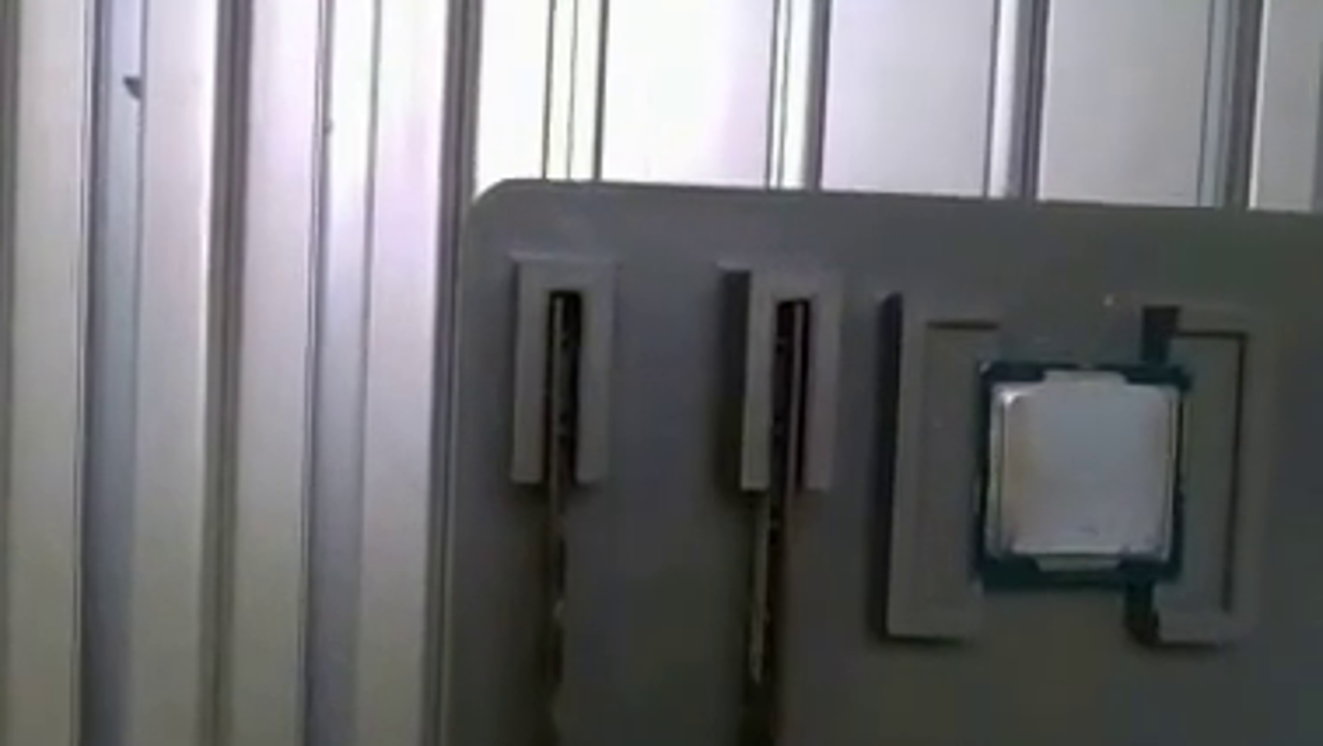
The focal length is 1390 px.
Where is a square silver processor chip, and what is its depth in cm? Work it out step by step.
Position in the image: (1083, 439)
Endpoints: (1077, 567), (1086, 368)
Span in the image = sqrt((1086 - 1077)^2 + (567 - 368)^2) = 199 px
Real span ≈ 3.3 cm
Distance from the camera = focal length * real span / span in the image = 1390 * 3.3 / 199 = 23.1 cm
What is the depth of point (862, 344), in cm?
23.7
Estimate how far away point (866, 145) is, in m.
0.244
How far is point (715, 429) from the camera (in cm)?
23.7
